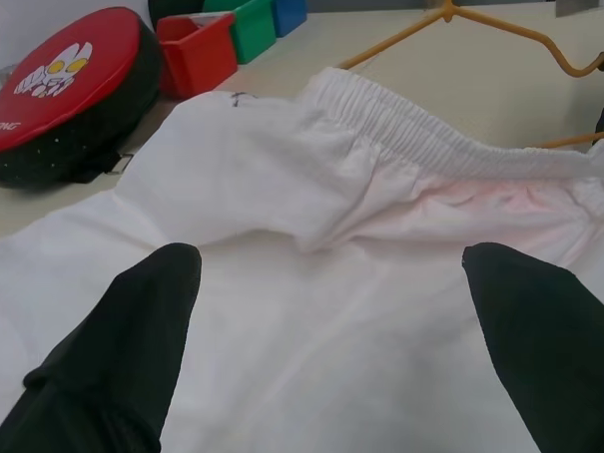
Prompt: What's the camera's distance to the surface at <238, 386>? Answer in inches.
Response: It's about 7.6 in away.

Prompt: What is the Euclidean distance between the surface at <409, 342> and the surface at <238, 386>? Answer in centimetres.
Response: 8.7 cm or so.

